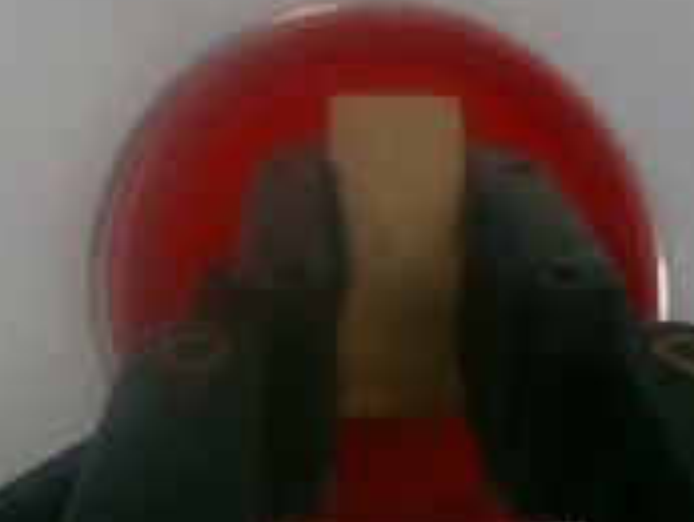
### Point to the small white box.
no small white box in this image

### What's the depth to the small tan rectangular block?
around 9.5 cm

